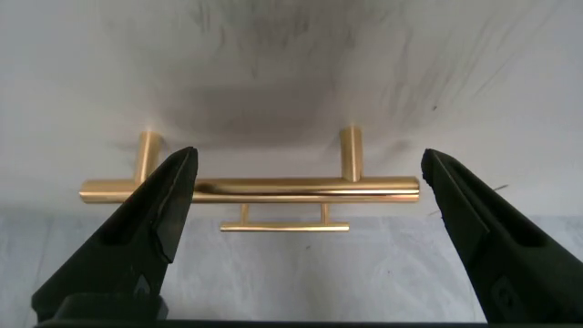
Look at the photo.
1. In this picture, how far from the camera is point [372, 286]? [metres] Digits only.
0.499
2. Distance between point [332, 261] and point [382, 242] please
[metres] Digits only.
0.092
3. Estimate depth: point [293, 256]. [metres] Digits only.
0.520
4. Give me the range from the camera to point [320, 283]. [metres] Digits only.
0.504
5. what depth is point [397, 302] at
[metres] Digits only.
0.490
